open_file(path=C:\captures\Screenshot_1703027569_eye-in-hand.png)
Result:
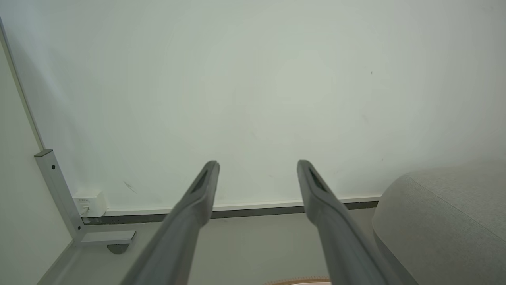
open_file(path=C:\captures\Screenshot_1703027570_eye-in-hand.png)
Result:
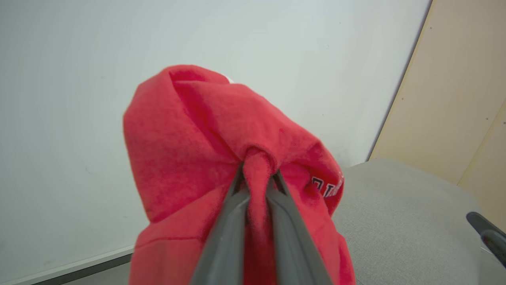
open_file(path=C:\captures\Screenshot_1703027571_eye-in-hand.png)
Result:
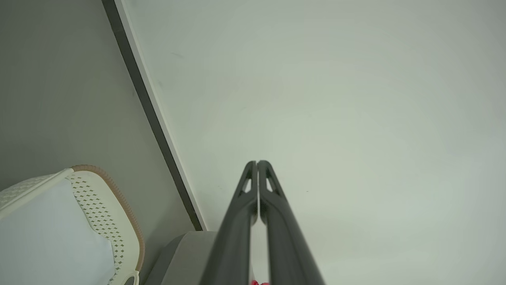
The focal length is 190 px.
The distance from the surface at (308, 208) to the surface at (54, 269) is 82.9 cm.
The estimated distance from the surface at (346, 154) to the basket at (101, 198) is 76.6 cm.
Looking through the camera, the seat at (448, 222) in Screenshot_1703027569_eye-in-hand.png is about 41.0 cm away.
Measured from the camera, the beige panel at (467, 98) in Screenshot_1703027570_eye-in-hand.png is 90.0 cm away.
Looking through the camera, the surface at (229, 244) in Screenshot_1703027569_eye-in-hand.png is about 68.8 cm away.
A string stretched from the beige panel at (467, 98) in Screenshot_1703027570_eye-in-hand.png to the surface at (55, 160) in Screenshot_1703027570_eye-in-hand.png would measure 160.4 cm.
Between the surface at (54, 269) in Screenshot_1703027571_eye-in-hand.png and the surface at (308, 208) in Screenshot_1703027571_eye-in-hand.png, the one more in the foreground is the surface at (54, 269) in Screenshot_1703027571_eye-in-hand.png.
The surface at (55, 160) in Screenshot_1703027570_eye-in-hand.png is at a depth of 42.7 cm.
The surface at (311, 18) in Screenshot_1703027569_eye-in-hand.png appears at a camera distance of 58.6 cm.
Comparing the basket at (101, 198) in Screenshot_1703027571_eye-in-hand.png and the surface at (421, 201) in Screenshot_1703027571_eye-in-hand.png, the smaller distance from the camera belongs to the basket at (101, 198) in Screenshot_1703027571_eye-in-hand.png.
